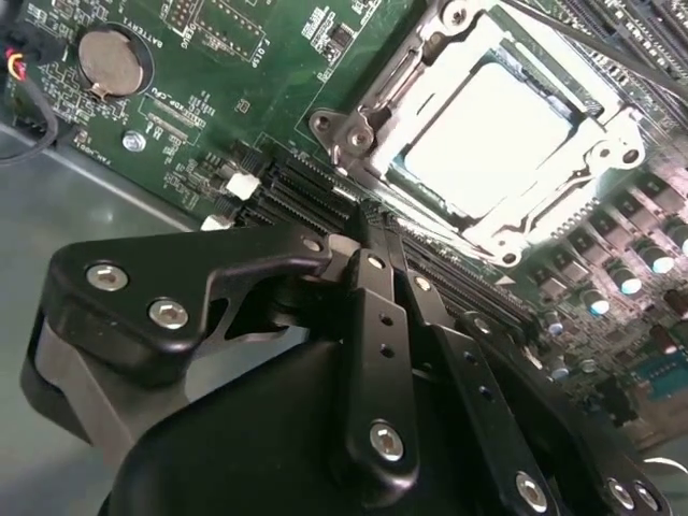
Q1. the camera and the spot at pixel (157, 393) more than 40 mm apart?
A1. Yes

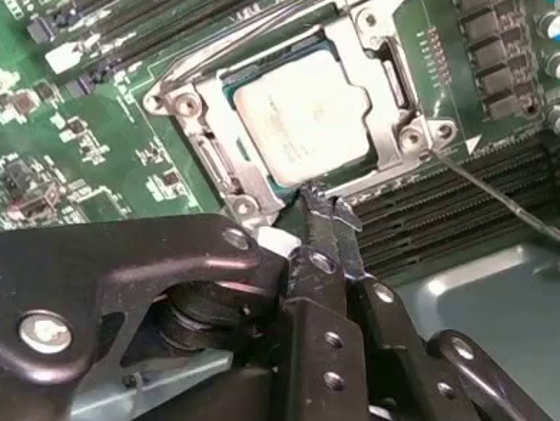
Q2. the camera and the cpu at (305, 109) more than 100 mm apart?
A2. Yes

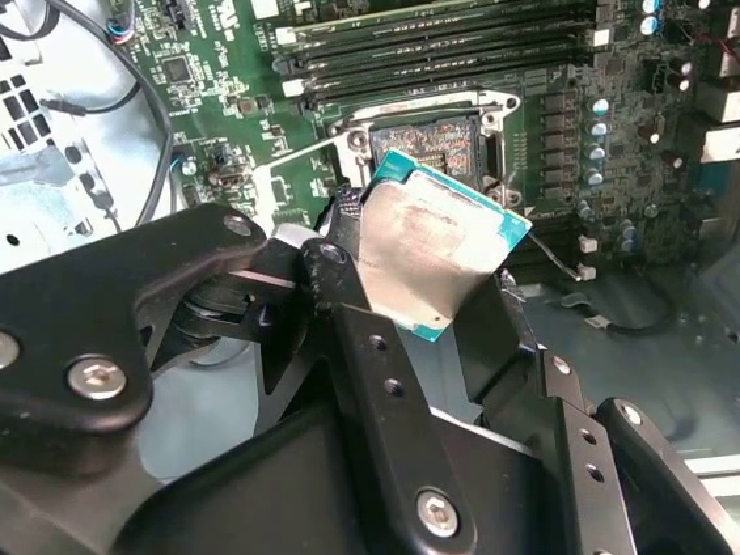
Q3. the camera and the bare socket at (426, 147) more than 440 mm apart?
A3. No

